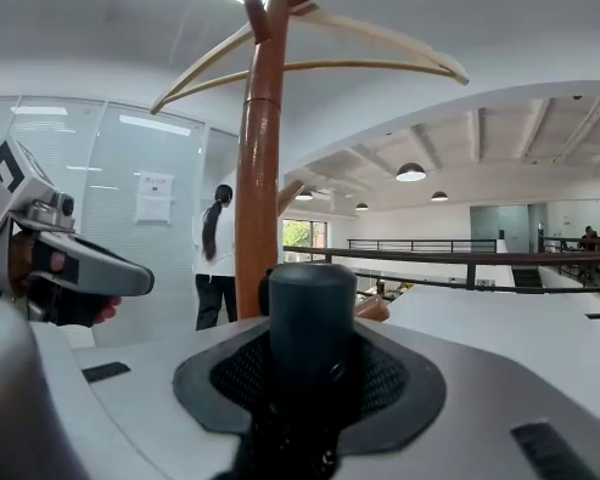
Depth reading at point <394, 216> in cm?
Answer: 637
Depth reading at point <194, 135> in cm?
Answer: 169
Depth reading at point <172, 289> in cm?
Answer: 169
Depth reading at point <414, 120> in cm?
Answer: 126
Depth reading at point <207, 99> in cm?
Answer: 174
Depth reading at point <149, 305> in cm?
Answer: 154
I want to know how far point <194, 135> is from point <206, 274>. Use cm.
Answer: 149
